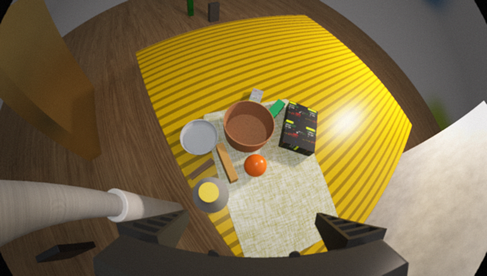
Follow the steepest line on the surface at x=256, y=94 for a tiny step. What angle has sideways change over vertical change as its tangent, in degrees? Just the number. 90
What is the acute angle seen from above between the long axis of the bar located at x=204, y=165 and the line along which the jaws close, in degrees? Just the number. 44
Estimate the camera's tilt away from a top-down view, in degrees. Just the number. 25
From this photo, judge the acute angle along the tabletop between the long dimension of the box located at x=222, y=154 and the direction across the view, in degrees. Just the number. 66
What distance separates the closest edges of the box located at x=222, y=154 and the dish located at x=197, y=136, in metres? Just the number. 0.006
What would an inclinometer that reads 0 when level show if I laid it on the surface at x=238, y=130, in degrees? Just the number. 0
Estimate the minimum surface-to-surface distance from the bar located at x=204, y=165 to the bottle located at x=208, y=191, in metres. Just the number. 0.037
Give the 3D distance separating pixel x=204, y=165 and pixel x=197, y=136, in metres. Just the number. 0.085
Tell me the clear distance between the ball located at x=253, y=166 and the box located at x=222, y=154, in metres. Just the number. 0.025
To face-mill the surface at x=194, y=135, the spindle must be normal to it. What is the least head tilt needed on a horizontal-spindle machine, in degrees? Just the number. 90
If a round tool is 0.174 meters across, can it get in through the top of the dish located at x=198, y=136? No
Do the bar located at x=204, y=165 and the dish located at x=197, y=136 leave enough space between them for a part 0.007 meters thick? Yes
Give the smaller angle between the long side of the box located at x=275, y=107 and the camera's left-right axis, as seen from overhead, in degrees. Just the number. 51
